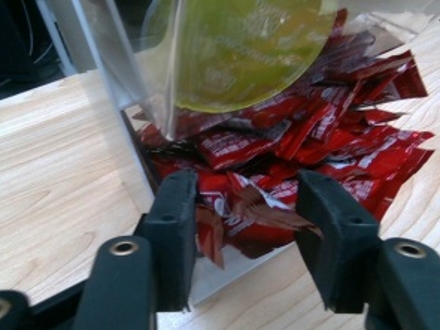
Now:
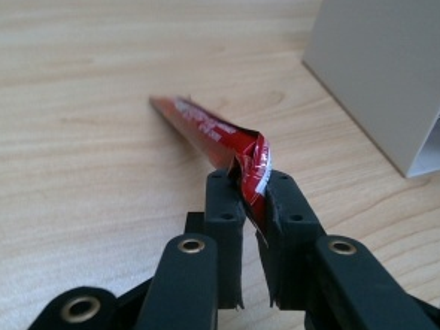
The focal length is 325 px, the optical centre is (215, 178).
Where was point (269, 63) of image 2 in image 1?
[90, 195]
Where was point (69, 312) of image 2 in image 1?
on the gripper
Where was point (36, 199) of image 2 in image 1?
out of view
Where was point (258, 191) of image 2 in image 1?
moved
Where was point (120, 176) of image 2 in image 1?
out of view
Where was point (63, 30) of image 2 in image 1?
out of view
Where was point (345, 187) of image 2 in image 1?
out of view
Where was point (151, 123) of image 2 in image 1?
out of view
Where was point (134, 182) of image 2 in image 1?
out of view
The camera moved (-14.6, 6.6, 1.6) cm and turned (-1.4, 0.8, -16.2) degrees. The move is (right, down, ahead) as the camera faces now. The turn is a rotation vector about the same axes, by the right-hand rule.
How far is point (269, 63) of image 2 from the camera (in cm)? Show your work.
Same point in image 1: (90, 195)
Lens distortion: small
With the camera's turn undone = (90, 195) rotated by (1.4, -0.8, 16.2) degrees = (86, 151)
Parallax in x = 86 − 269 = -183 px
Pixels from centre = 86 − 215 = -129 px
Depth = (focal length × move right − pixels from centre × move ahead) / parallax = (325 × (-14.6) − (-129) × 1.6) / (-183) = (-4745 − (-206.4)) / (-183) = -4538.6 / (-183) = 24.8 cm
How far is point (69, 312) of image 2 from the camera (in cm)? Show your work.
Same point in image 1: it moves with the camera, so can't triangulate
Depth ≈ 5.6 cm
